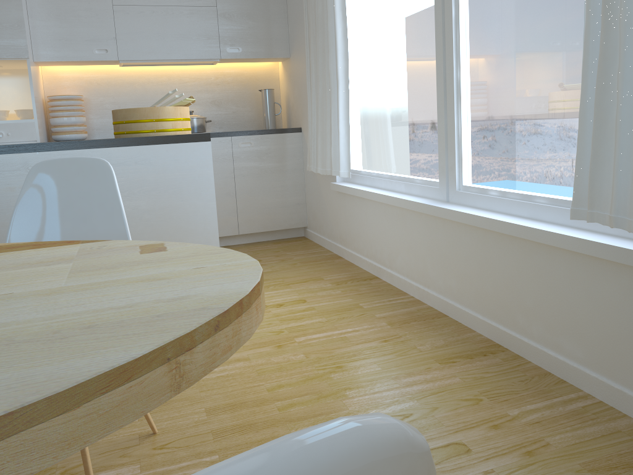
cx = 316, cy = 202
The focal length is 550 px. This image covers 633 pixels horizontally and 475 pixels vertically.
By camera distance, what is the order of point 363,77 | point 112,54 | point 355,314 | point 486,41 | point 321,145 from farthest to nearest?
point 112,54
point 321,145
point 363,77
point 355,314
point 486,41

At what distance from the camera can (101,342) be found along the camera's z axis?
61cm

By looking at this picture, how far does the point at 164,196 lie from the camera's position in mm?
2564

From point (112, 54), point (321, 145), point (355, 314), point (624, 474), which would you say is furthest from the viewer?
point (112, 54)

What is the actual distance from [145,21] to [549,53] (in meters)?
3.30

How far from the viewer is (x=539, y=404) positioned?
1809 mm

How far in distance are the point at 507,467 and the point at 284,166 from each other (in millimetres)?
3368

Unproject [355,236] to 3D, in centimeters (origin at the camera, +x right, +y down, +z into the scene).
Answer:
(27, 23, 372)

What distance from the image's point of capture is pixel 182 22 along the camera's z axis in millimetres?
4402

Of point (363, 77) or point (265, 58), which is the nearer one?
point (363, 77)

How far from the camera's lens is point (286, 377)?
6.93 ft

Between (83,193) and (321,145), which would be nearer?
(83,193)

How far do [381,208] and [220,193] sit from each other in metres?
1.66

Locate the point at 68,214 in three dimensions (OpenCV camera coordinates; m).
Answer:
(-0.78, 0.04, 1.71)

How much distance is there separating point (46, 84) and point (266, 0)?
6.36ft

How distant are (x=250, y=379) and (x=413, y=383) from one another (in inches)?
24.5

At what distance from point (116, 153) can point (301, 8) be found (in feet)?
7.81

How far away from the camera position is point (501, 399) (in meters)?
1.85

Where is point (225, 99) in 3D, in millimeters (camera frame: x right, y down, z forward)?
(-827, -934, 4963)

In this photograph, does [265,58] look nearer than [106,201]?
No

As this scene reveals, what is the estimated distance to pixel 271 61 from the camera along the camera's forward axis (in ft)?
16.1

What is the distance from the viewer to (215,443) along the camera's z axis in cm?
169

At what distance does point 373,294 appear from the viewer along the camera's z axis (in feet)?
10.1
